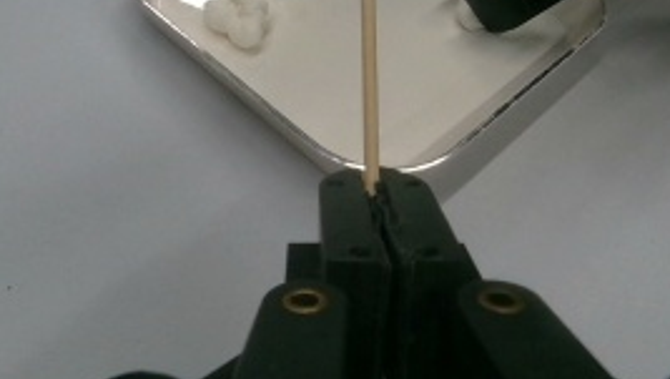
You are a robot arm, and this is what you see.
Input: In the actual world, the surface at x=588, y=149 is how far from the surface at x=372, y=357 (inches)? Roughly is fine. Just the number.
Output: 6
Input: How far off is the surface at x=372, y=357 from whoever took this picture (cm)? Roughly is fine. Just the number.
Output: 8
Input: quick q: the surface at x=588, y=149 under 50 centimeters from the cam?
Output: Yes
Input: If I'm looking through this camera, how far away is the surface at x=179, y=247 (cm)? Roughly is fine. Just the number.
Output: 16
